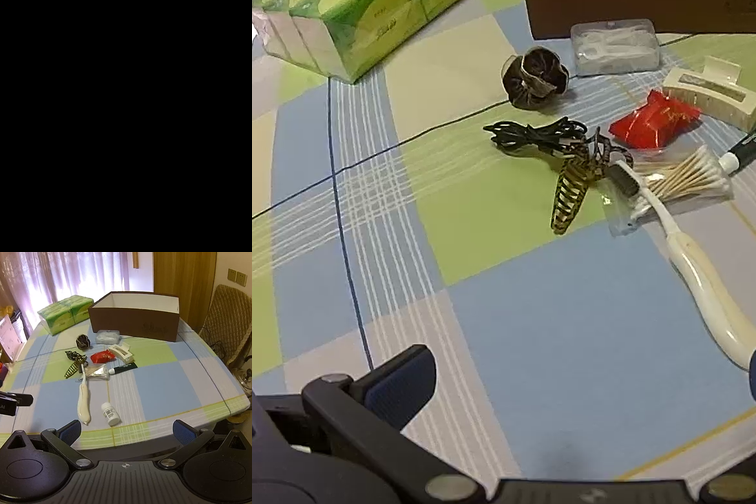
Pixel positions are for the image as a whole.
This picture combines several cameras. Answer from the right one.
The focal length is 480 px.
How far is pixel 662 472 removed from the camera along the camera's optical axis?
9.65 inches

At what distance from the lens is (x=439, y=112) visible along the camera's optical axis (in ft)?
1.512

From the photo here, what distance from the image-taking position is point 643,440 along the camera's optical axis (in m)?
0.258

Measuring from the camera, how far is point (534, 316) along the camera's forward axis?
319mm

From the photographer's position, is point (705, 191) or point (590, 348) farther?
point (705, 191)

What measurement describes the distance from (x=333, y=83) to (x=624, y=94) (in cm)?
34.5

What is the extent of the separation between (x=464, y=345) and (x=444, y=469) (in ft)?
0.829

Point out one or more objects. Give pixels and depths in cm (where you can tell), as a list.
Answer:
- cream hair clip (711,95): 36.1 cm
- dark scrunchie (534,80): 39.6 cm
- red packet (655,120): 36.0 cm
- black cable (531,135)
- clear plastic case (615,45)

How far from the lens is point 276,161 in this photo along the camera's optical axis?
0.479 metres

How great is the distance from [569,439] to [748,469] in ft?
0.734

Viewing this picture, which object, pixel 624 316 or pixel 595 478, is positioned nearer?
pixel 595 478

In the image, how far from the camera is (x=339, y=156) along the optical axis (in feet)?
1.507

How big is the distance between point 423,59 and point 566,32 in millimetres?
166

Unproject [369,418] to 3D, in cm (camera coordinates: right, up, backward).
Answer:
(-2.6, -3.1, -8.5)

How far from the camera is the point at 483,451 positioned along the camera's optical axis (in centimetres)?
27.8

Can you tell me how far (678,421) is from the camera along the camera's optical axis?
0.845 ft

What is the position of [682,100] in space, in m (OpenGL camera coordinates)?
(0.151, 0.132, -0.383)

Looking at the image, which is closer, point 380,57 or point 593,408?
point 593,408
